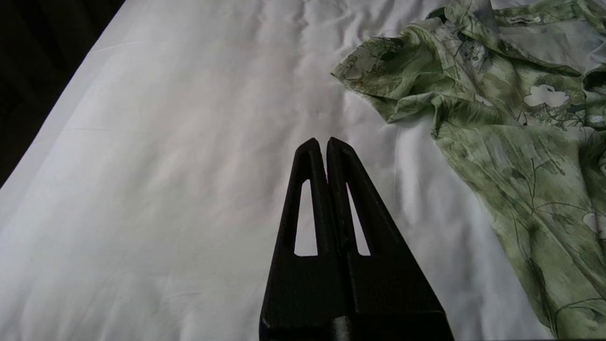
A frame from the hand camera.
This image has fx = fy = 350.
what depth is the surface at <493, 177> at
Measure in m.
About 0.370 m.
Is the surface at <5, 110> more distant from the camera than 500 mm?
Yes.
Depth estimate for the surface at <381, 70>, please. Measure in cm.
About 46.4 cm.
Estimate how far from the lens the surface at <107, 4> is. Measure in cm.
About 135.0 cm.
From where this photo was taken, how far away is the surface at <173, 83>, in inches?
About 16.4 in.
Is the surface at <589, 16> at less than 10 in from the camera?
No.
